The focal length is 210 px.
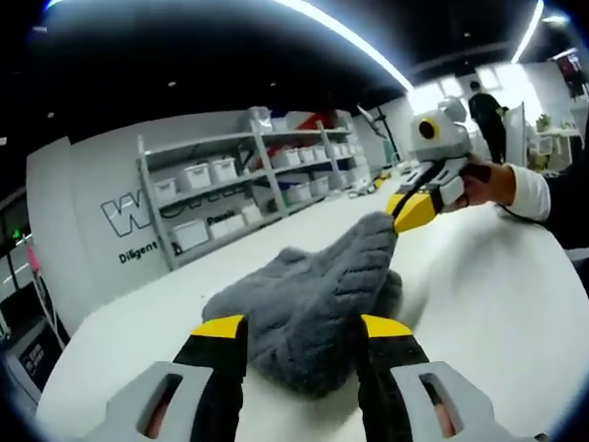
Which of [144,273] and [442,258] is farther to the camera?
[144,273]

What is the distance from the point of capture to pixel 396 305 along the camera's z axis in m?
0.189

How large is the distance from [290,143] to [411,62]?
11.131 ft

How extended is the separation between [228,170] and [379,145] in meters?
4.424

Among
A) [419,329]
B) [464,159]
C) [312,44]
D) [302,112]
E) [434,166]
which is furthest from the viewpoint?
[302,112]

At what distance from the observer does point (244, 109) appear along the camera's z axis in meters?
3.291

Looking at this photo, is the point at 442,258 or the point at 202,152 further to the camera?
the point at 202,152

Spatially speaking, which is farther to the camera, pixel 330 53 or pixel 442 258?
pixel 330 53

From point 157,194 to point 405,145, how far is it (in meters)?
5.850

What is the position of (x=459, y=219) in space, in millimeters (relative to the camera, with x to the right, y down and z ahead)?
(322, -6, 321)

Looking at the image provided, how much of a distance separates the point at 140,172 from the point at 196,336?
2.804m

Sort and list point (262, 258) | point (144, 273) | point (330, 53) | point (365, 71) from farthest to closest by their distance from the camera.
1. point (365, 71)
2. point (330, 53)
3. point (144, 273)
4. point (262, 258)

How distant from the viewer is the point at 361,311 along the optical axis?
5.22 inches

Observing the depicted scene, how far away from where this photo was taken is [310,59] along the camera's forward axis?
2589 millimetres

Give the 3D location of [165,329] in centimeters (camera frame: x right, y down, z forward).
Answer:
(-22.8, 19.0, 28.7)

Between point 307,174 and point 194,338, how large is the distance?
13.629 ft

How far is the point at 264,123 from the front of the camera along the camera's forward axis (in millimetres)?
2814

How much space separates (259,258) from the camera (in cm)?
57.7

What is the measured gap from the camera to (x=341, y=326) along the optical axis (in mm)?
124

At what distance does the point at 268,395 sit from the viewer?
12.7cm

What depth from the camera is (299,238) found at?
25.90 inches

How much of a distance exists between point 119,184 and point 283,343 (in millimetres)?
2774

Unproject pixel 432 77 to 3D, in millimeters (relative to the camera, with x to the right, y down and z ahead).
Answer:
(3553, -3771, 3671)
